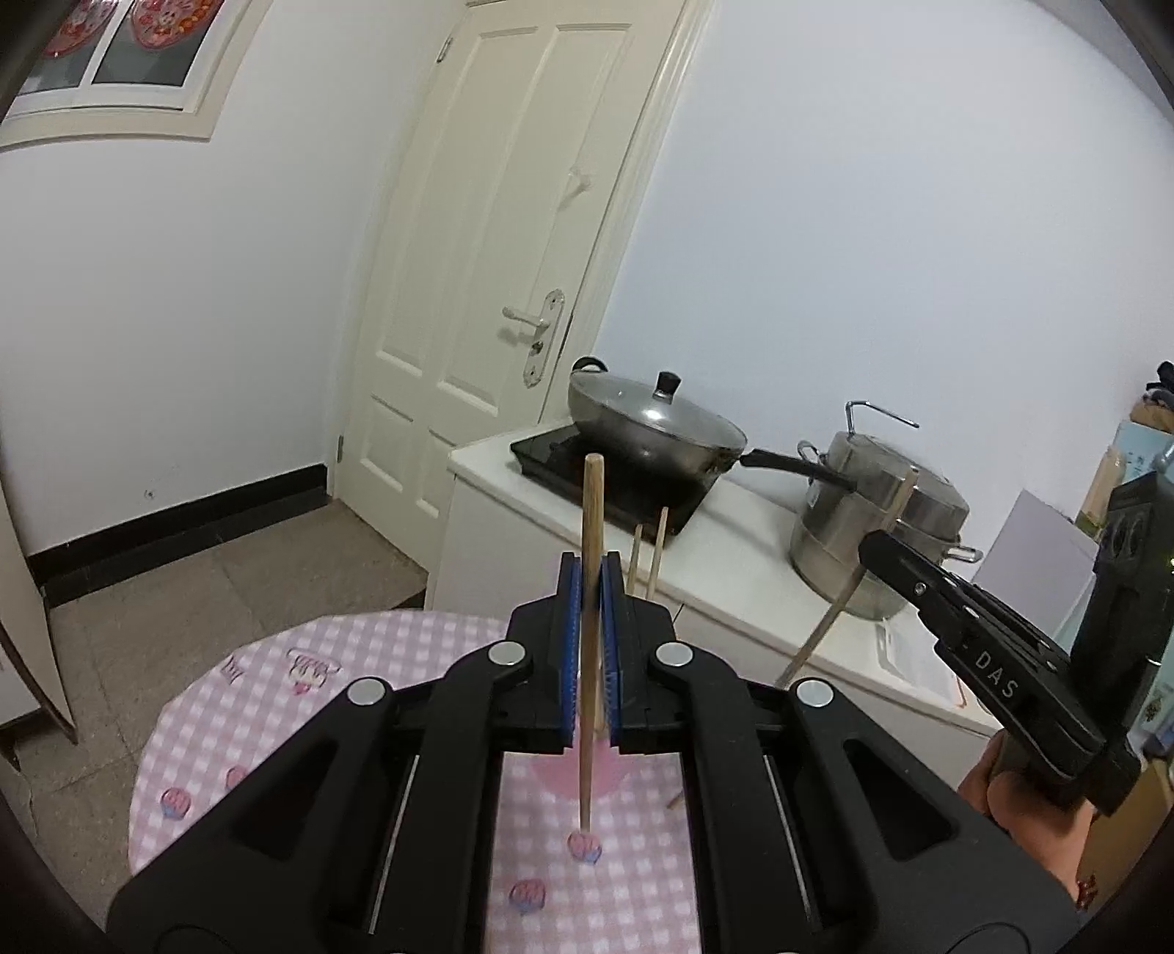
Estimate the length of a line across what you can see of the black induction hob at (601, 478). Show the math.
Actual span ≈ 28.7 cm
Opposite edges: (511, 447), (695, 511)
Span in the image = √((695 − 511)² + (511 − 447)²) = 195 px
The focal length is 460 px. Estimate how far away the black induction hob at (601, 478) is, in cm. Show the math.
Distance from the camera = focal length × actual span / span in the image = 460 × 28.7 / 195 = 67.7 cm
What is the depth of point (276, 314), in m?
1.172
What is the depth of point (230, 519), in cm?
124.7
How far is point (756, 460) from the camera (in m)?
0.609
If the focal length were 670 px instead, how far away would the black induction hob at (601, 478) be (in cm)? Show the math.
Distance from the camera = focal length × actual span / span in the image = 670 × 28.7 / 195 = 98.6 cm
